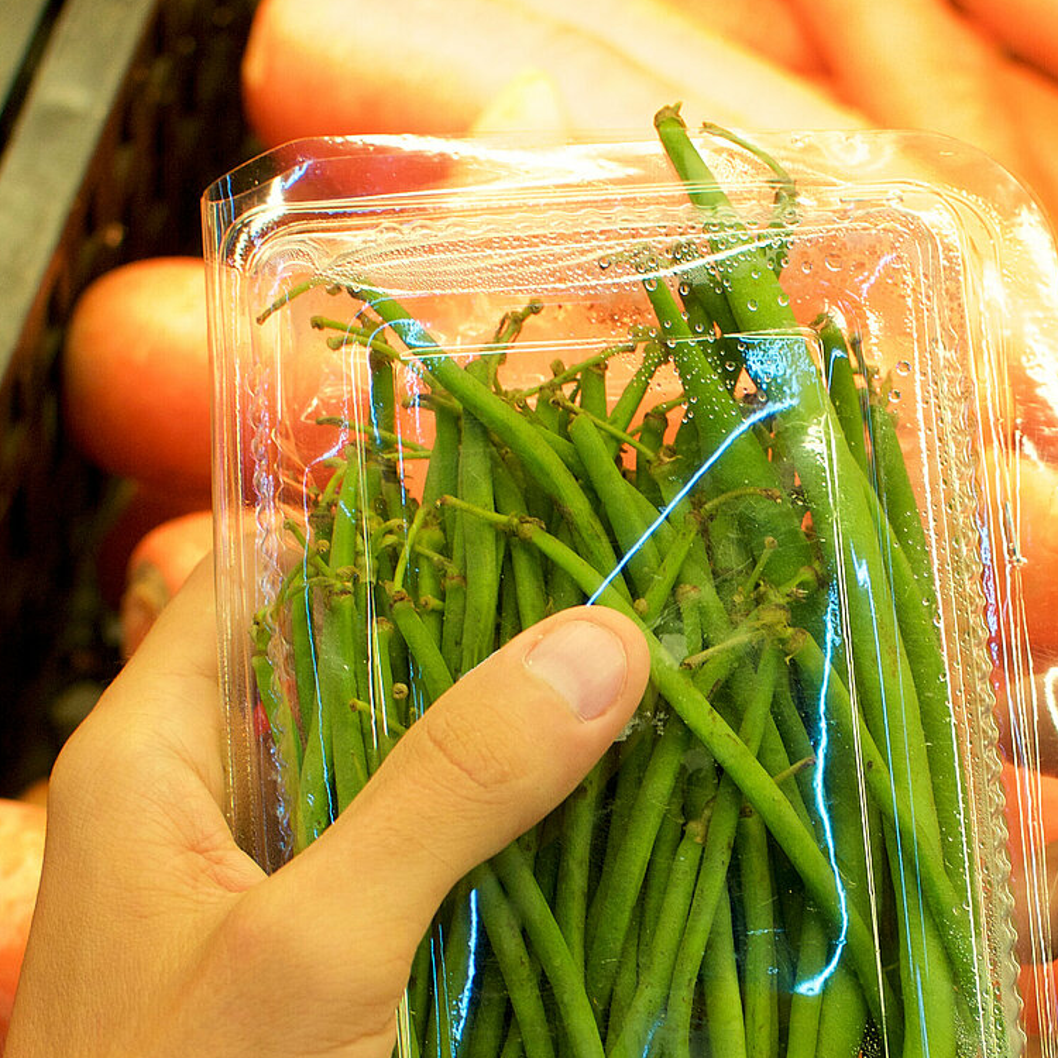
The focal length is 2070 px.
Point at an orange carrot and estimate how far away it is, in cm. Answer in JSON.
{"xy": [447, 61], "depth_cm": 36.4}
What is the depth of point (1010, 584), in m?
0.26
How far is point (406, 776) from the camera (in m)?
0.23
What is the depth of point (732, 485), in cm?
24.7
